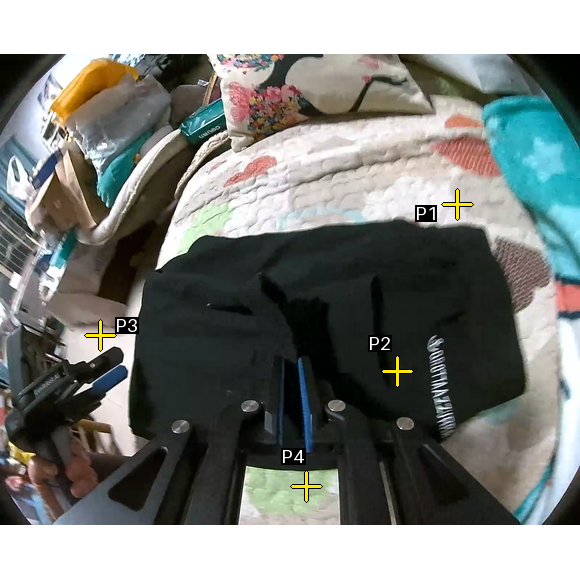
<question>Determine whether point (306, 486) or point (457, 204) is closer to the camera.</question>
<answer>point (306, 486)</answer>
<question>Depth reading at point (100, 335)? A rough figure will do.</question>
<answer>approx. 1031 millimetres</answer>
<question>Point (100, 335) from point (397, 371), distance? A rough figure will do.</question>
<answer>approx. 1553 millimetres</answer>
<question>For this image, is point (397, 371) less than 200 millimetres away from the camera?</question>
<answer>yep</answer>
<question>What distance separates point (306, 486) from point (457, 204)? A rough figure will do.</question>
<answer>approx. 282 millimetres</answer>
